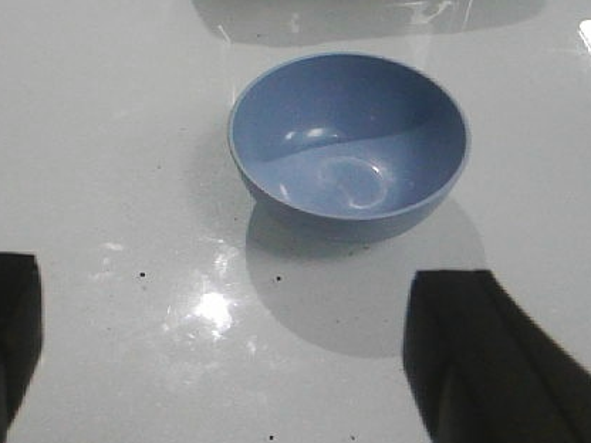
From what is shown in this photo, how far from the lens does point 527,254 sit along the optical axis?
1.342 ft

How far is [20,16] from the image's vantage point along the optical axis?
55.5 cm

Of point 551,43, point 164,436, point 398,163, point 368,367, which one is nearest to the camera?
point 164,436

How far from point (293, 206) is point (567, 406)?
278 mm

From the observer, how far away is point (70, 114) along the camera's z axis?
1.582ft

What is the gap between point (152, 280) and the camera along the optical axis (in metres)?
0.397

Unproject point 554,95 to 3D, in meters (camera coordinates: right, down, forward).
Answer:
(0.176, -0.087, 0.489)

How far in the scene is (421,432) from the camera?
1.137 feet

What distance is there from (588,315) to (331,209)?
145 millimetres

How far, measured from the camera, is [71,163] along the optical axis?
17.81 inches

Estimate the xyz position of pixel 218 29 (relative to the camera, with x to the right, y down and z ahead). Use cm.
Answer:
(-6.1, -15.3, 54.2)

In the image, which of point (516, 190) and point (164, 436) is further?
point (516, 190)

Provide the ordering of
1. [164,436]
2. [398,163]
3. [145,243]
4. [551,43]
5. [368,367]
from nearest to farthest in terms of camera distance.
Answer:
[164,436] < [368,367] < [145,243] < [398,163] < [551,43]

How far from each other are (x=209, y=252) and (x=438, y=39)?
253 millimetres

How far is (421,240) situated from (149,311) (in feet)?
0.526

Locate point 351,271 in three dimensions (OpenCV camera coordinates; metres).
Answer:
(0.031, 0.028, 0.402)

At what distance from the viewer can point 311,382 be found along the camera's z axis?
36.1cm

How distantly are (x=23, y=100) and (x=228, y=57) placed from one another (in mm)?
155

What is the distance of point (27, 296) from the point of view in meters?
0.099

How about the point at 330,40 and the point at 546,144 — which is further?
the point at 330,40

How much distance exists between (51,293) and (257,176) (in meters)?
0.138

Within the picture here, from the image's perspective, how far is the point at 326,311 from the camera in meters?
0.386
